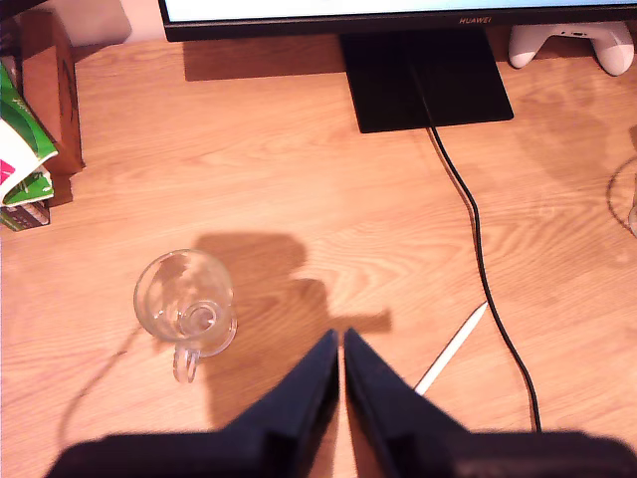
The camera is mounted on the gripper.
Operator: What's the depth of the spot at (47, 381) in this frame (inches)? Round it. Return JSON.
Robot: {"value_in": 15}
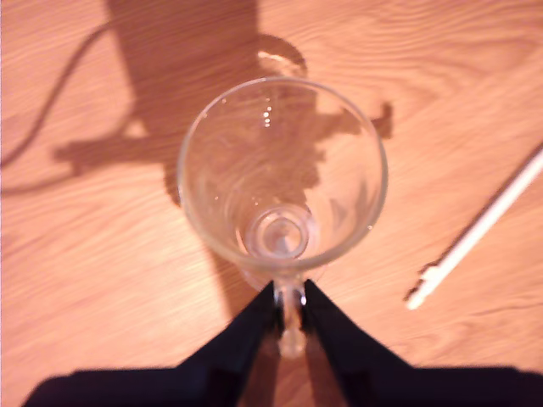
Operator: What's the depth of the white pen at (484, 224) in this frame (inches)? Round it. Return JSON.
Robot: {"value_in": 10}
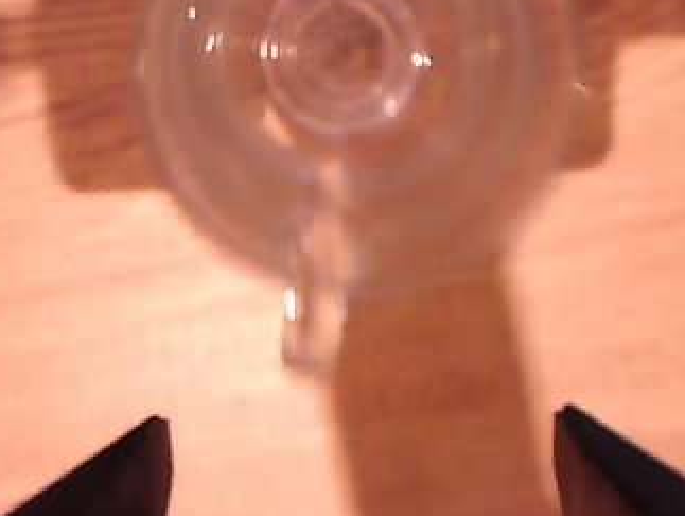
Operator: What's the depth of the spot at (111, 217) in this frame (inches)? Round it. Return JSON.
Robot: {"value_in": 10}
